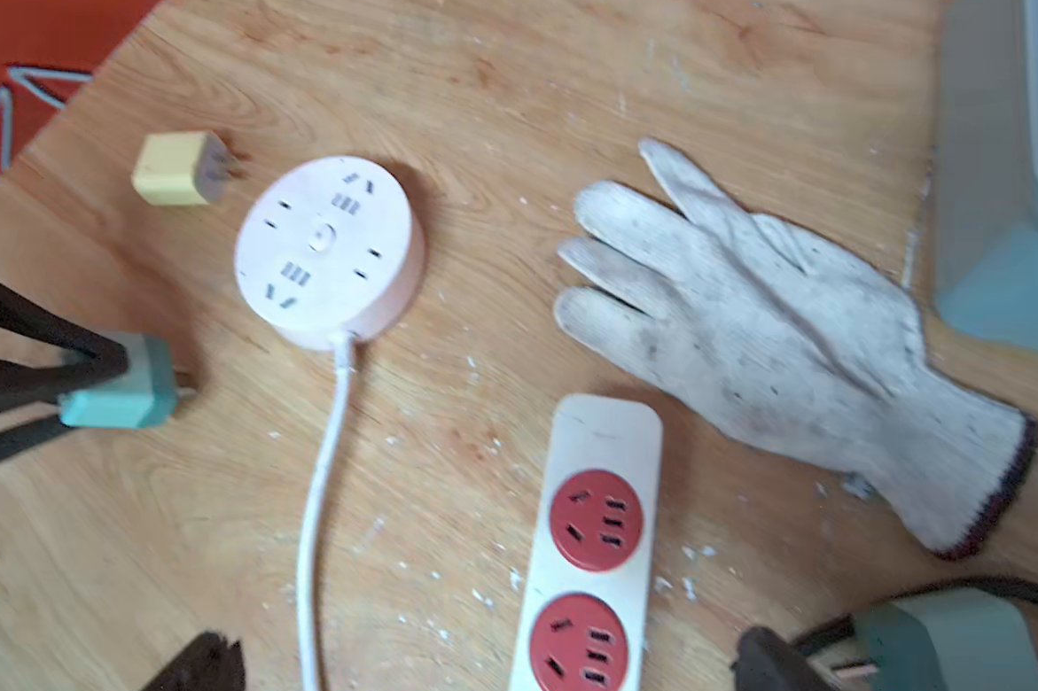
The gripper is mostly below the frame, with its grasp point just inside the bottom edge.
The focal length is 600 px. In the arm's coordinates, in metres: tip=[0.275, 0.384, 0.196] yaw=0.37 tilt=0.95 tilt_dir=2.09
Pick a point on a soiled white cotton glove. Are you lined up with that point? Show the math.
Soiled white cotton glove: pixel (774, 338)
Where the gripper would land if lowered vertically: (565, 656)
Offset right in the picture: about 0.098 m
Offset up in the picture: about 0.117 m
Picture right, in the arm's axes = (cos(yaw), sin(yaw)) = (cos(0.37), sin(0.37)) = (0.932, 0.362)
Picture up, in the arm's axes = (-sin(yaw), cos(yaw)) = (-0.362, 0.932)
Move = offset right * picture right + offset up * picture up = 0.098 * (0.932, 0.362) + 0.117 * (-0.362, 0.932) = (0.049, 0.145) m
Goal = tip + move = (0.275, 0.384) + (0.049, 0.145) = (0.324, 0.529) m
Distance to move = sqrt(0.049^2 + 0.145^2) = 0.153 m
Lined up (within 0.02 m)? 0.153 >= 0.02, so no
